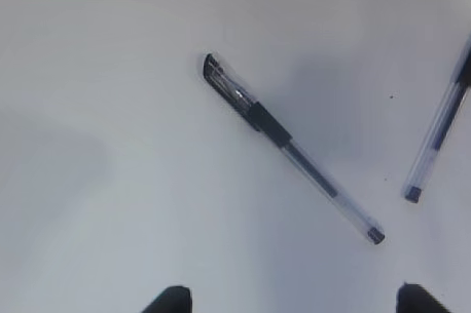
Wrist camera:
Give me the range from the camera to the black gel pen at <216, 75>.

The depth is 29.8 centimetres.

